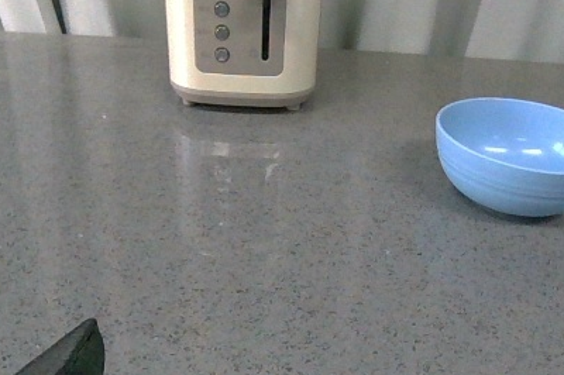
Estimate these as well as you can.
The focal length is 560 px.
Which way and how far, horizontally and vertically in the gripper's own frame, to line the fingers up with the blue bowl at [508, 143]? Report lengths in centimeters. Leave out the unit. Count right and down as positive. +18.9, +11.1
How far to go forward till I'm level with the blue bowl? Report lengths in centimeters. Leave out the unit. 37.1
